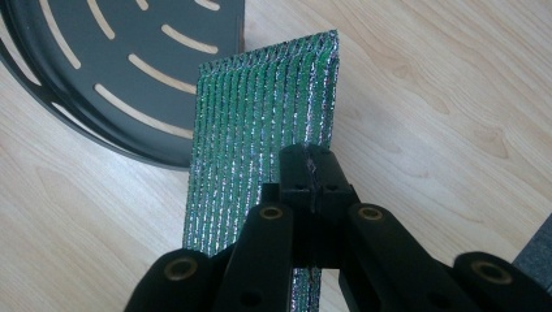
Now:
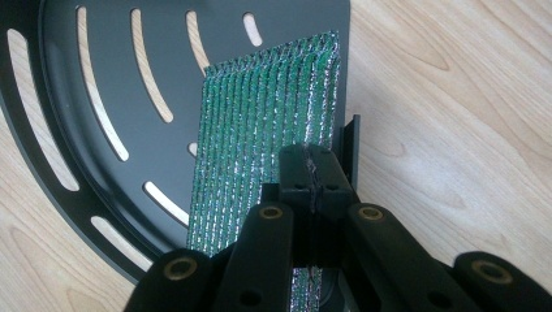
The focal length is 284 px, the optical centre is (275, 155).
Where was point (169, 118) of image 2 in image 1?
[112, 36]
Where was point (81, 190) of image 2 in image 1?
[43, 86]
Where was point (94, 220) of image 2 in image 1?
[54, 105]
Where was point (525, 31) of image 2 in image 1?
out of view
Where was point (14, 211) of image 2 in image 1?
out of view
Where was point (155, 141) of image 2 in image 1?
[102, 53]
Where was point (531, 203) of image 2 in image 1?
[376, 87]
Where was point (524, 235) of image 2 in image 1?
[371, 109]
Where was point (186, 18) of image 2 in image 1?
out of view
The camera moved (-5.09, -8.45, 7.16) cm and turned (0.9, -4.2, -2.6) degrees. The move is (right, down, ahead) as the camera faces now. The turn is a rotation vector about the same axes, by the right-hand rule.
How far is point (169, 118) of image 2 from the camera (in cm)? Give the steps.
In image 1: (112, 36)
Lens distortion: small
Corrected for the turn = (112, 36) rotated by (-0.9, 4.2, 2.6) degrees = (145, 39)
Parallax in y = 39 - 118 = -79 px
Pixels from centre = 39 - 155 = -116 px
Depth = (focal length * move down - pixels from centre * move ahead) / parallax = (284 * (-8.45) - (-116) * 7.16) / (-79) = (-2399.8 - (-830.56)) / (-79) = -1569.24 / (-79) = 19.9 cm
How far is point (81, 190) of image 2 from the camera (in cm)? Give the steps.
In image 1: (43, 86)
Lens distortion: small
Corrected for the turn = (43, 86) rotated by (-0.9, 4.2, 2.6) degrees = (80, 85)
Parallax in y = 85 - 190 = -105 px
Pixels from centre = 85 - 155 = -70 px
Depth = (focal length * move down - pixels from centre * move ahead) / parallax = (284 * (-8.45) - (-70) * 7.16) / (-105) = (-2399.8 - (-501.2)) / (-105) = -1898.6 / (-105) = 18.1 cm
